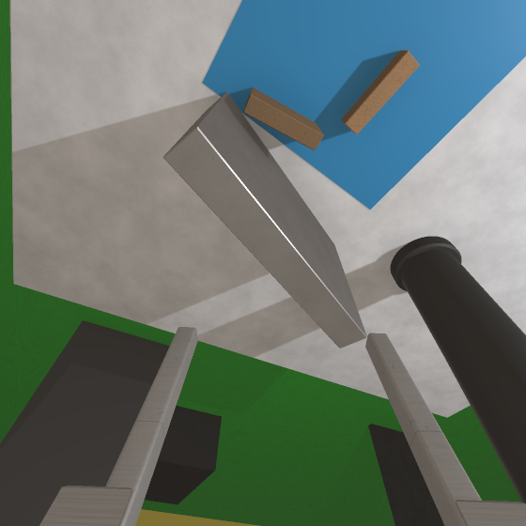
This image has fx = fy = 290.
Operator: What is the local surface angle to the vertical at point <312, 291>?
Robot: 90°.
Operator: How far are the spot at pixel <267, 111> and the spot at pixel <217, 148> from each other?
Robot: 109 millimetres.
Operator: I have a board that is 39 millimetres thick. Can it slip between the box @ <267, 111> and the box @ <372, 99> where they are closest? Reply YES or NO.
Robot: NO.
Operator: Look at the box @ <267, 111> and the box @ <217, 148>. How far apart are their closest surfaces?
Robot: 9 millimetres.
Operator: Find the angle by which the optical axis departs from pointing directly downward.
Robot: 37°.
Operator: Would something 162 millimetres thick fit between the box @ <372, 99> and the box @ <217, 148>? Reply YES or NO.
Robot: NO.
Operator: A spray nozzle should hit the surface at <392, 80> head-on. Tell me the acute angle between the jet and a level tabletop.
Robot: 89°.
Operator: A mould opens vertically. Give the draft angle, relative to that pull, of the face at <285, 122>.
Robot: 90°.
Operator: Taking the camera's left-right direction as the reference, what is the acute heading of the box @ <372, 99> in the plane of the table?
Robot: 52°.
